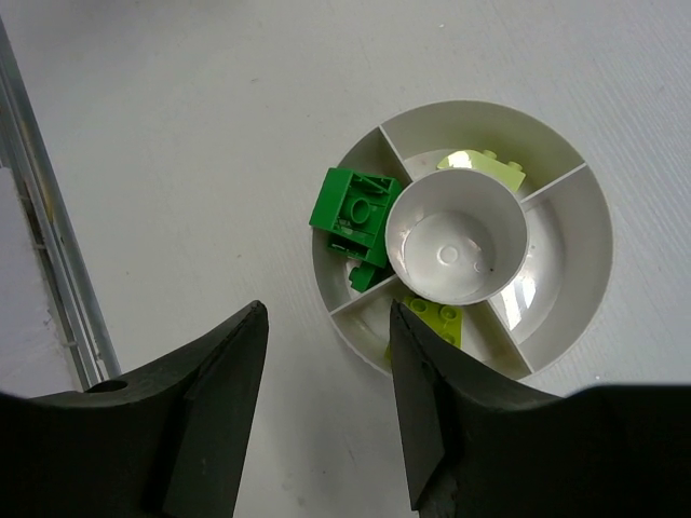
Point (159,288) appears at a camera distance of 0.347 m.
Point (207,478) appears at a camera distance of 0.086 m.
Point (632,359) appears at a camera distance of 0.273 m.
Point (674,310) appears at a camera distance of 0.270 m.
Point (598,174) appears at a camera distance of 0.285 m.
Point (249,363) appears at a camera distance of 0.124 m.
